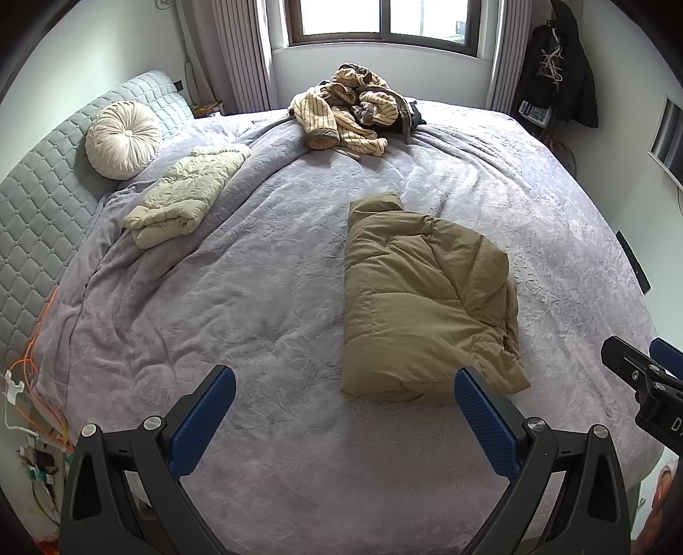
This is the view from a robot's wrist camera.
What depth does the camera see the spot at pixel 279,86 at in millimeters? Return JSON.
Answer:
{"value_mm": 1432}
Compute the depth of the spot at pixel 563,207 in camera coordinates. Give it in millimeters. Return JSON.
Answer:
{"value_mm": 639}
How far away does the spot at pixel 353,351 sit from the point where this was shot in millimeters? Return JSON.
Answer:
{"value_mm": 348}
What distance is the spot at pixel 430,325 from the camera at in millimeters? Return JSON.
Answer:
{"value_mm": 341}
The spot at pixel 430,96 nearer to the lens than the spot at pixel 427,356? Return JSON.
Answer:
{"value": false}
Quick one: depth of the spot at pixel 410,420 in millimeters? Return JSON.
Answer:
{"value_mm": 363}
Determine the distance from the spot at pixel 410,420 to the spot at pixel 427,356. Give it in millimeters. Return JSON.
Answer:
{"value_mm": 128}
